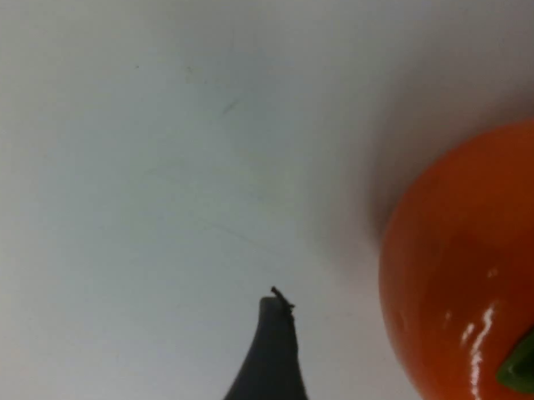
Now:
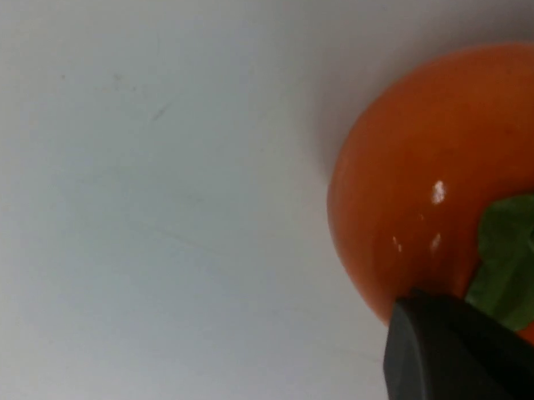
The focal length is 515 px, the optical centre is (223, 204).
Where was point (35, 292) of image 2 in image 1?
[108, 284]
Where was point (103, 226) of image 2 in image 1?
[180, 222]
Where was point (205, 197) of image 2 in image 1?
[283, 199]
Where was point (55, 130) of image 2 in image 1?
[142, 124]
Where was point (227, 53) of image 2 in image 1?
[319, 53]
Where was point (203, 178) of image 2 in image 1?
[282, 181]
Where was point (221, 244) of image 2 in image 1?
[294, 248]
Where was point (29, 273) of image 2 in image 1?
[104, 265]
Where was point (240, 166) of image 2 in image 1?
[322, 170]
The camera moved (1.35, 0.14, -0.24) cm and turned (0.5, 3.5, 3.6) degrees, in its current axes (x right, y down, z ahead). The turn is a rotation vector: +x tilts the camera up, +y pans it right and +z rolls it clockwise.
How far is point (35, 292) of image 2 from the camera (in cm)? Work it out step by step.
In image 1: (108, 284)
Lens distortion: small
Without the rotation = (108, 284) rotated by (-0.5, -3.5, -3.6) degrees = (80, 298)
Disparity in x = 80 - 35 = 45 px
Pixels from centre = 80 - 223 = -143 px
Depth = (focal length * move right - pixels from centre * move ahead) / disparity = (515 * 1.35 - (-143) * (-0.24)) / 45 = (695.25 - 34.32) / 45 = 660.93 / 45 = 14.7 cm
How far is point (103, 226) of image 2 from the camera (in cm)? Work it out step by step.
In image 1: (180, 222)
Lens distortion: small
Without the rotation = (180, 222) rotated by (-0.5, -3.5, -3.6) degrees = (149, 230)
Disparity in x = 149 - 103 = 46 px
Pixels from centre = 149 - 223 = -74 px
Depth = (focal length * move right - pixels from centre * move ahead) / disparity = (515 * 1.35 - (-74) * (-0.24)) / 46 = (695.25 - 17.76) / 46 = 677.49 / 46 = 14.7 cm
